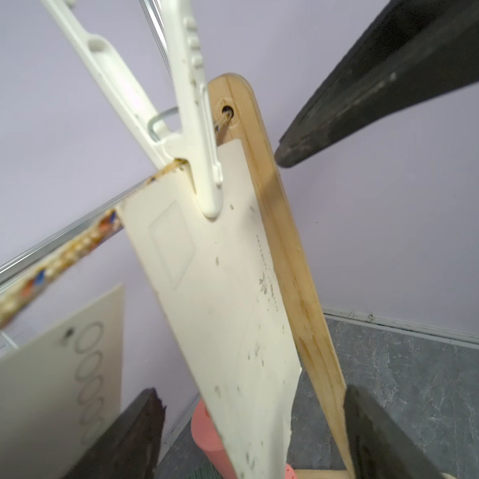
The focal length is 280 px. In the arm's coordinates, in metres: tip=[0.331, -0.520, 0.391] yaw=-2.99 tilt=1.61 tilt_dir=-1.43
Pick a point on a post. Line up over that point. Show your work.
Post: pixel (282, 240)
Spot straight below the gripper: (247, 402)
Error right in the image ≈ 0.027 m
Error up in the image ≈ 0.075 m
Image right, in the arm's axes = (cos(yaw), sin(yaw)) = (cos(-2.99), sin(-2.99)) = (-0.989, -0.151)
Image up, in the arm's axes = (-sin(yaw), cos(yaw)) = (0.151, -0.989)
Move = error right · image right + error up · image up = 0.027 · (-0.989, -0.151) + 0.075 · (0.151, -0.989) = (-0.015, -0.078) m
Target = tip + move = (0.331, -0.520) + (-0.015, -0.078) = (0.316, -0.598) m
Length of the move = √((-0.015)² + (-0.078)²) = 0.079 m
Already lined up (within 0.02 m)? 0.079 ≥ 0.02, so no
